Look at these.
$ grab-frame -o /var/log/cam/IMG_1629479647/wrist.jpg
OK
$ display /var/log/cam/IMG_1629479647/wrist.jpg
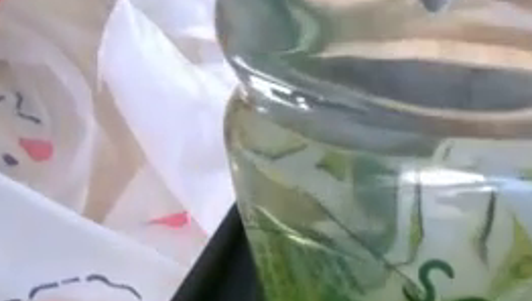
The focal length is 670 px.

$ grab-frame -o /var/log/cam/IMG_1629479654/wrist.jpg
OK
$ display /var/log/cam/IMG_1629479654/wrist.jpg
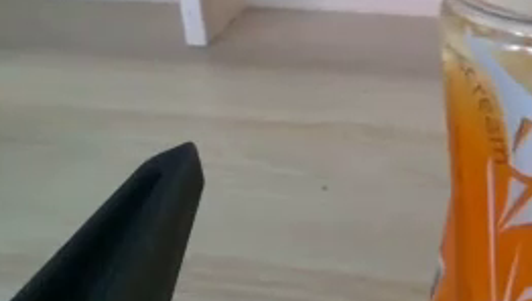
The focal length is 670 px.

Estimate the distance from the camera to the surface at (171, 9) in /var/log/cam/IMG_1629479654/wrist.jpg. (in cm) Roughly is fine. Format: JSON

{"value_cm": 68}

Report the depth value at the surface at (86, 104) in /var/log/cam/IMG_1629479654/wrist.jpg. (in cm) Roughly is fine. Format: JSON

{"value_cm": 51}

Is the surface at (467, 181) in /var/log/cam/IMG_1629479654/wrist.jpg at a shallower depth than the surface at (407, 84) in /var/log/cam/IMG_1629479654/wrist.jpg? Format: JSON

{"value": true}

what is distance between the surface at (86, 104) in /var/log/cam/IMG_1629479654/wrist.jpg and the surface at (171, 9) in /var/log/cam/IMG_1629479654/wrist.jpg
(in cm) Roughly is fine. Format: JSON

{"value_cm": 20}

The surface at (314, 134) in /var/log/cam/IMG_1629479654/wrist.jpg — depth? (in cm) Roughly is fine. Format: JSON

{"value_cm": 43}

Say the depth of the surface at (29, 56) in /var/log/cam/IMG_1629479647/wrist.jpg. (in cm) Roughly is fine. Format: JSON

{"value_cm": 38}

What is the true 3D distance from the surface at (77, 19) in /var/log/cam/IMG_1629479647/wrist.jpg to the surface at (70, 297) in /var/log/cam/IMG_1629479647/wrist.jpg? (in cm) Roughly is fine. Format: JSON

{"value_cm": 22}

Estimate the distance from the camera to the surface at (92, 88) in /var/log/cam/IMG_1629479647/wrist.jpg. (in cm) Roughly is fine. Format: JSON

{"value_cm": 38}

